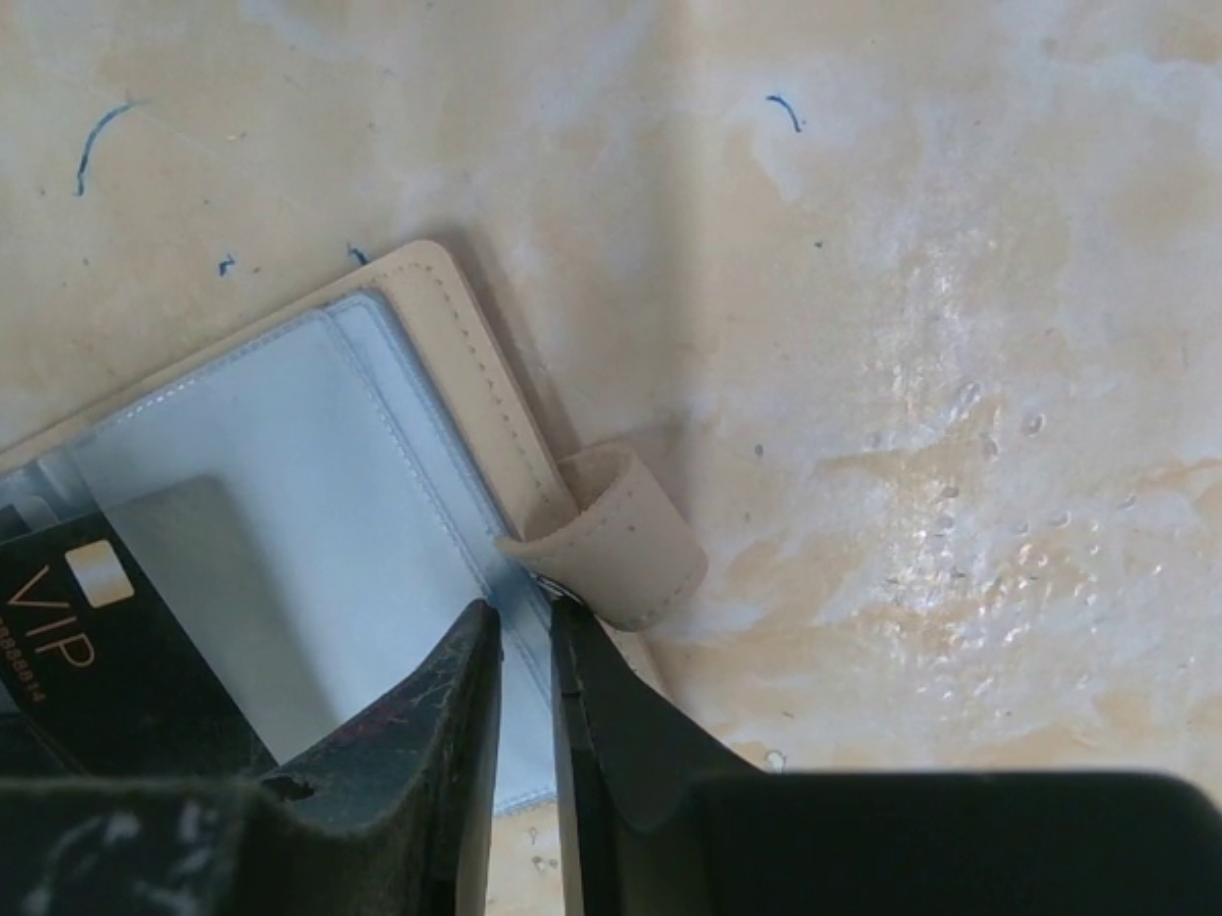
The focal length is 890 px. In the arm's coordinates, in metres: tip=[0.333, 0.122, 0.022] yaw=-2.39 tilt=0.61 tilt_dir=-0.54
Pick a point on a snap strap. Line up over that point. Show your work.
Snap strap: at (617, 541)
Where the gripper would land: (536, 600)
Gap right in the picture ~ 0.014 m
Gap up in the picture ~ 0.015 m
Picture right, in the arm's axes = (cos(yaw), sin(yaw)) = (cos(-2.39), sin(-2.39)) = (-0.731, -0.683)
Picture up, in the arm's axes = (-sin(yaw), cos(yaw)) = (0.683, -0.731)
Move = gap right * picture right + gap up * picture up = 0.014 * (-0.731, -0.683) + 0.015 * (0.683, -0.731) = (0.000, -0.021) m
New position = tip + move = (0.333, 0.122) + (0.000, -0.021) = (0.333, 0.101) m
Distance to move = sqrt(0.000**2 + (-0.021)**2) = 0.021 m
Lined up already (within 0.02 m)? 0.021 >= 0.02, so no
